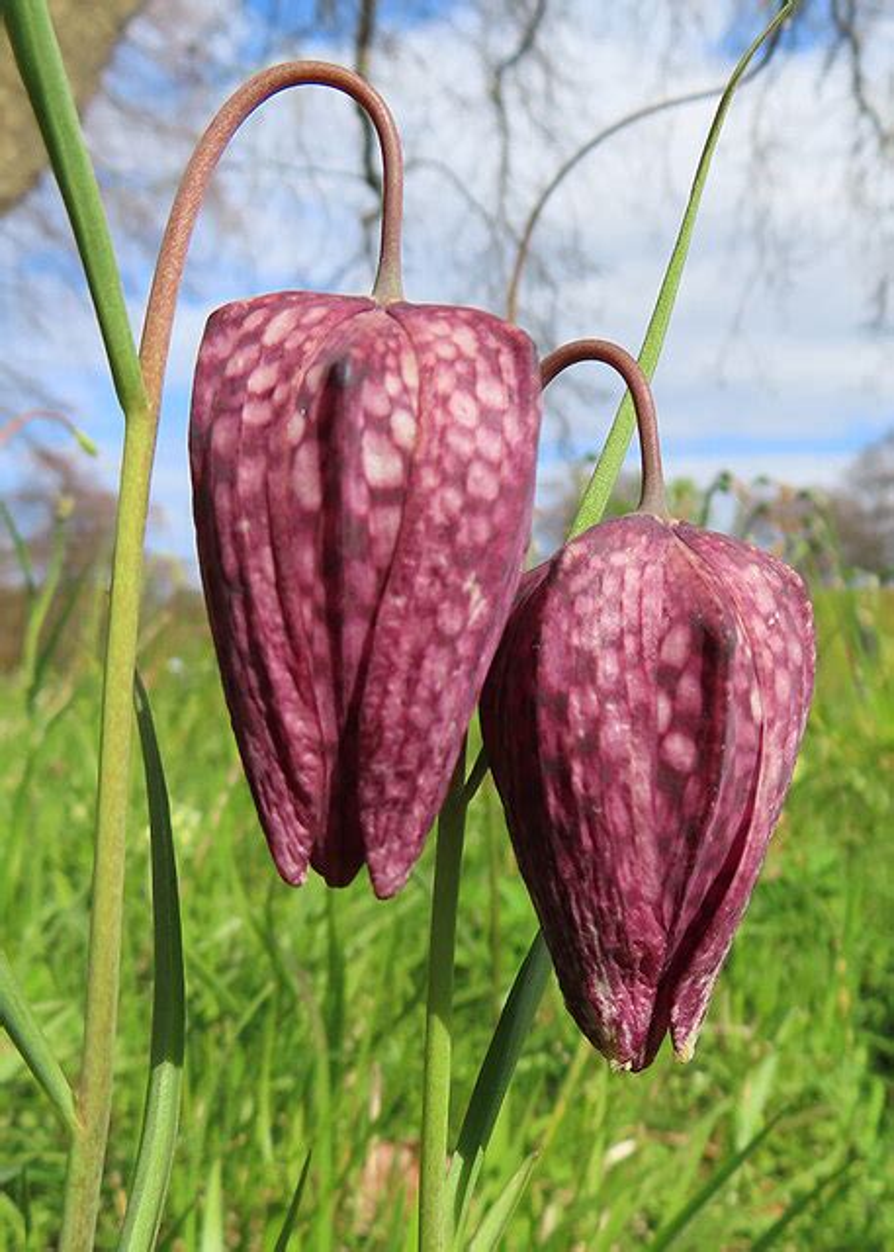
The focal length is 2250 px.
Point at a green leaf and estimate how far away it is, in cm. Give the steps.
Location: (163, 1008)
Endpoints: (139, 679), (151, 1247)
Span in the image = sqrt((151 - 139)^2 + (1247 - 679)^2) = 568 px
Actual span ≈ 4.0 cm
Depth = focal length * actual span / span in the image = 2250 * 4.0 / 568 = 15.8 cm
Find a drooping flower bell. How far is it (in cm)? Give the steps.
Location: (360, 548)
Endpoints: (343, 883), (378, 102)
Span in the image = sqrt((378 - 343)^2 + (883 - 102)^2) = 782 px
Actual span ≈ 5.1 cm
Depth = focal length * actual span / span in the image = 2250 * 5.1 / 782 = 14.7 cm
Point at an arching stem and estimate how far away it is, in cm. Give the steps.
Location: (135, 529)
Endpoints: (67, 1243), (253, 79)
Span in the image = sqrt((253 - 67)^2 + (1243 - 79)^2) = 1179 px
Actual span ≈ 8.0 cm
Depth = focal length * actual span / span in the image = 2250 * 8.0 / 1179 = 15.3 cm
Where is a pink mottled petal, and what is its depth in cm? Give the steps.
Location: (447, 570)
Endpoints: (388, 893), (488, 317)
Span in the image = sqrt((488 - 388)^2 + (893 - 317)^2) = 585 px
Actual span ≈ 3.8 cm
Depth = focal length * actual span / span in the image = 2250 * 3.8 / 585 = 14.6 cm
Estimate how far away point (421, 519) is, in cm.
14.5
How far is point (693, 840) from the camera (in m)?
0.152
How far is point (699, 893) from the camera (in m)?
0.154
